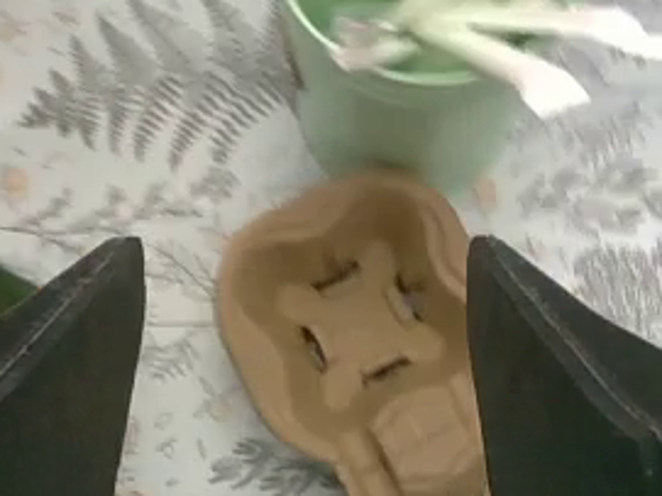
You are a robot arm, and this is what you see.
Quick one: depth of the surface at column 8, row 101? -> 19 inches
From the surface at column 531, row 125, how far is the surface at column 106, row 35? -> 9 inches
What depth would a depth sensor at the camera report for the surface at column 282, row 460? -> 17 inches
Quick check: how far is the surface at column 282, row 460 from the surface at column 203, row 40? -> 8 inches
What distance is the surface at column 531, row 125 from the camera at? -> 18 inches
Is it more than 30 inches from the camera to the surface at column 106, row 35? -> no
If you measured straight from the surface at column 528, row 421 to the surface at column 428, row 411 with a ruler, what would you get? -> 11 inches
The surface at column 528, row 421 and the surface at column 203, row 40: which is further from the camera? -> the surface at column 203, row 40
